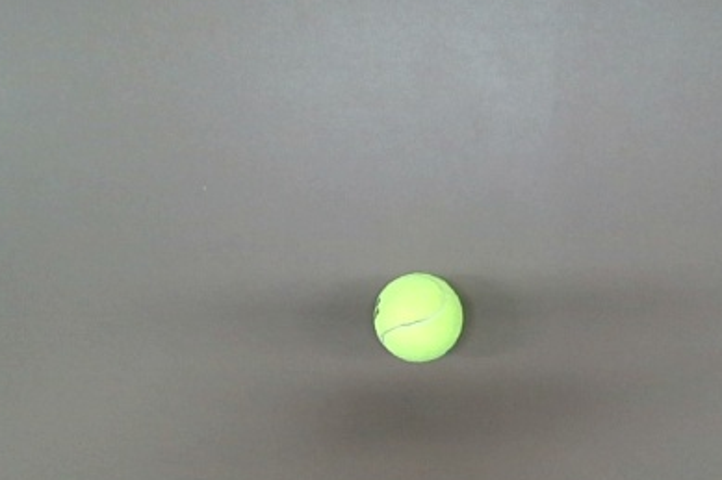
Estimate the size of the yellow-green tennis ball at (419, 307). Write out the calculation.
Real size ≈ 6.3 cm
Opposite edges: (419, 273), (419, 362)
Size in the image = 362 − 273 = 89 px
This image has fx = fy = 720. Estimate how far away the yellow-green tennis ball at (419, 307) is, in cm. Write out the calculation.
Depth = focal length × real size / size in the image = 720 × 6.3 / 89 = 51.0 cm
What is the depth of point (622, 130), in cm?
53.4
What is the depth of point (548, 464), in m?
0.577
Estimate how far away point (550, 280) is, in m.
0.553
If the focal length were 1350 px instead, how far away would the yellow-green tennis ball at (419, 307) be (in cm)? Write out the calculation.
Depth = focal length × real size / size in the image = 1350 × 6.3 / 89 = 95.6 cm
